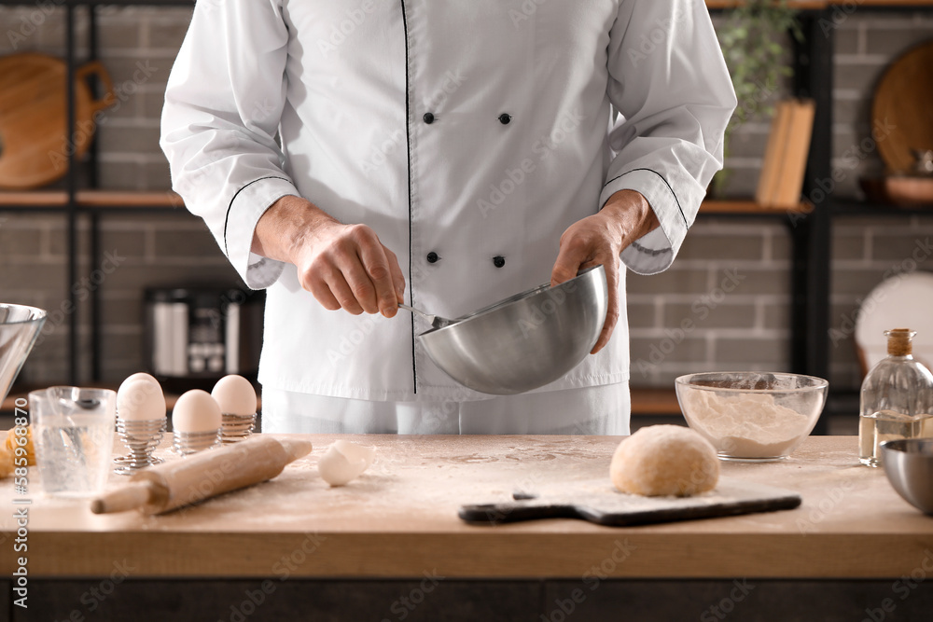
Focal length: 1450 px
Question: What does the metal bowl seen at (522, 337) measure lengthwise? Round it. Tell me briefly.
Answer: around 0.2 m

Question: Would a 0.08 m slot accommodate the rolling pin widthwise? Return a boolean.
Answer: True

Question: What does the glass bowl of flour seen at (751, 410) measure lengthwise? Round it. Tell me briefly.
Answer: Estimated 0.2 m.

